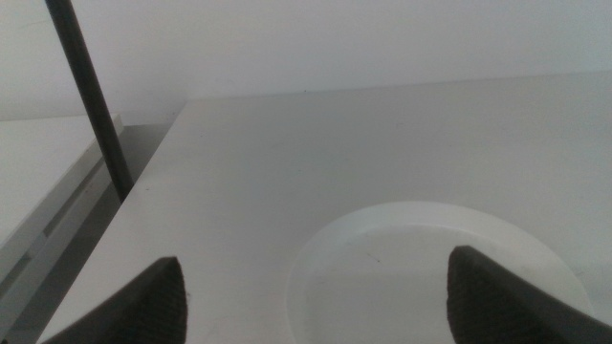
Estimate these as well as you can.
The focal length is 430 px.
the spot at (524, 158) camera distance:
43.0 cm
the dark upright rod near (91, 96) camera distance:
39.0 cm
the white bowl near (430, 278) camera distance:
30.5 cm
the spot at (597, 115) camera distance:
49.4 cm
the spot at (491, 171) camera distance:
41.5 cm
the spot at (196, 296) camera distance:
31.0 cm
